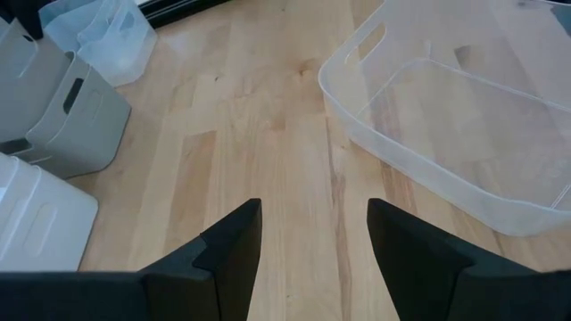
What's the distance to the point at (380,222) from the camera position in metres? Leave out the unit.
0.09

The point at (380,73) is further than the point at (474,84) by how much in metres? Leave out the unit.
0.04

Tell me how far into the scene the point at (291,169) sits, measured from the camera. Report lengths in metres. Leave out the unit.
0.30

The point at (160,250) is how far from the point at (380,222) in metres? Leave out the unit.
0.29

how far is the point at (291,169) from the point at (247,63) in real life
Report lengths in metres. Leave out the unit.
0.19

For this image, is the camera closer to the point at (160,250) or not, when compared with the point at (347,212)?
no

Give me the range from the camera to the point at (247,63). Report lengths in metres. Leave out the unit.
0.41

